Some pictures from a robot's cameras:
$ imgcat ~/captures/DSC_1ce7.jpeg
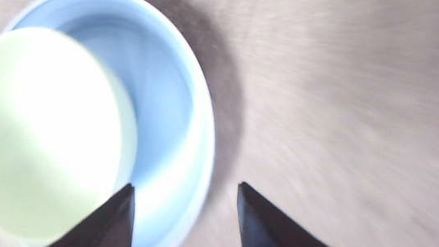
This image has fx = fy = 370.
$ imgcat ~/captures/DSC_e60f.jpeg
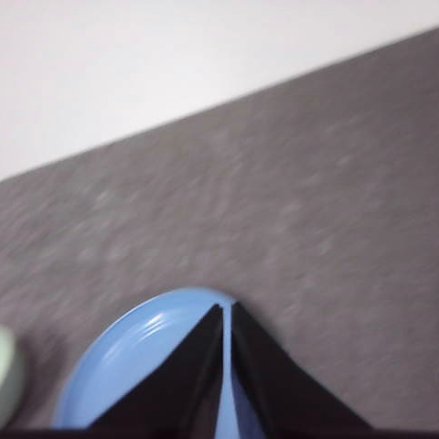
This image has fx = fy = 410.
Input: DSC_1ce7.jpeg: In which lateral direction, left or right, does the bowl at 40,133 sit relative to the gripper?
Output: Looks like left.
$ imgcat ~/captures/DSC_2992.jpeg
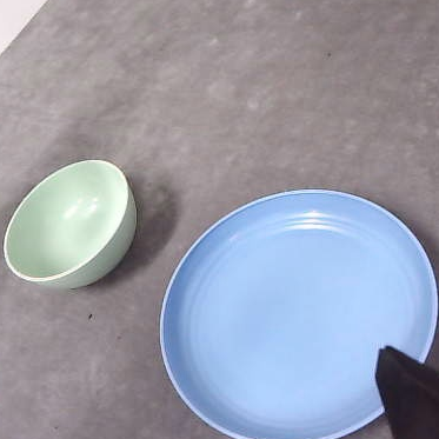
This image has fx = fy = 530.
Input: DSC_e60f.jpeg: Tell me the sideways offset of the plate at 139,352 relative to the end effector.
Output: About 3.3 inches left.
